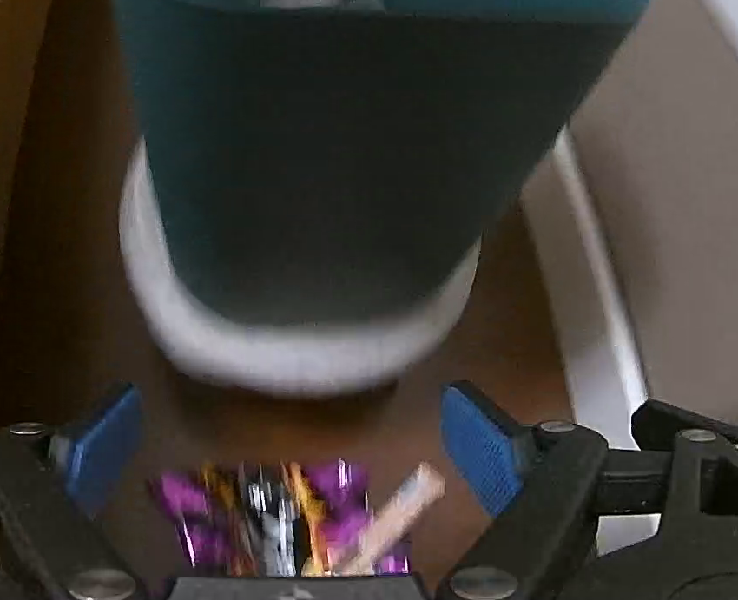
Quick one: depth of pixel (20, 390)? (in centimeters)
52.8 cm
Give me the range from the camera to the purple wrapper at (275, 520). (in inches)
19.9 in
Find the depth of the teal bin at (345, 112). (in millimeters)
223 mm
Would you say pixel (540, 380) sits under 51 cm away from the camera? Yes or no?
no
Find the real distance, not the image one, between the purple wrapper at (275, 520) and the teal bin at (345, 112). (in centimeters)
37.8 cm
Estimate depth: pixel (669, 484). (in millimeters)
82 mm
